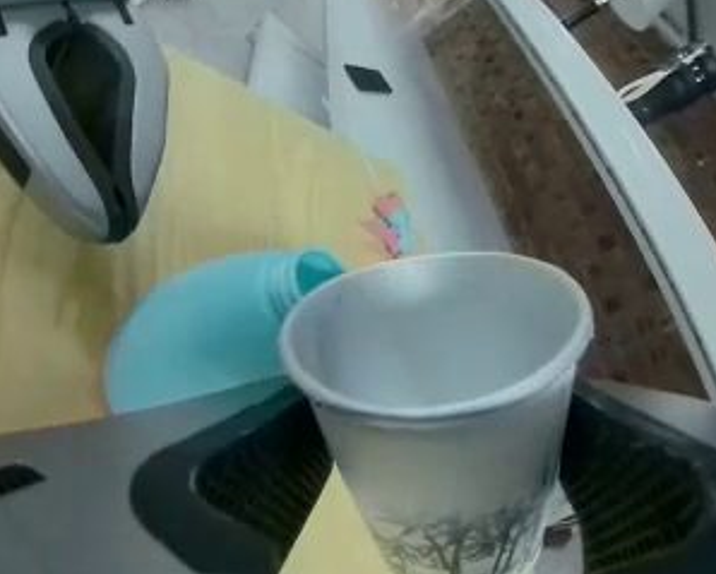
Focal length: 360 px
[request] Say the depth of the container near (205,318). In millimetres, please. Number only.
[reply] 122
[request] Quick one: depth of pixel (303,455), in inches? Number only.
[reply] 3.8
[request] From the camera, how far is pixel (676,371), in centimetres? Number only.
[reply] 67.2
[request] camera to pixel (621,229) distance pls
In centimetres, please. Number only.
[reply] 79.8
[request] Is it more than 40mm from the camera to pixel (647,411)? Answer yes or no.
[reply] Yes.
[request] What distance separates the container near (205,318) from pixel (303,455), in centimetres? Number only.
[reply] 5.4
